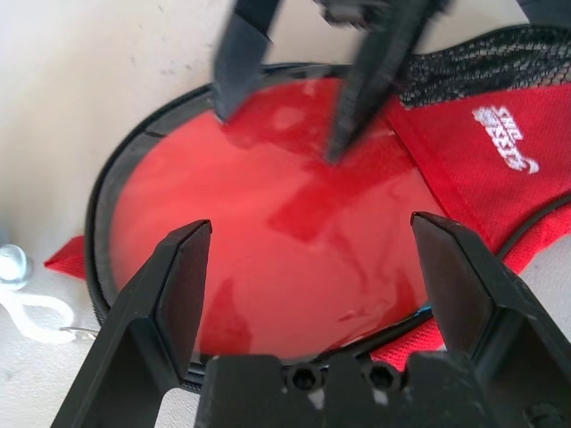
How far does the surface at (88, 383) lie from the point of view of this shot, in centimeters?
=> roughly 6.4 cm
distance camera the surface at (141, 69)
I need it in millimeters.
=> roughly 257 mm
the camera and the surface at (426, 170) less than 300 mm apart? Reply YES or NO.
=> YES
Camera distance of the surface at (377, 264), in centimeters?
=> roughly 13.7 cm
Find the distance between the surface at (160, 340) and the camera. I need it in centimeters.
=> roughly 8.0 cm
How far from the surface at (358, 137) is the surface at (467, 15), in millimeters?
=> roughly 184 mm
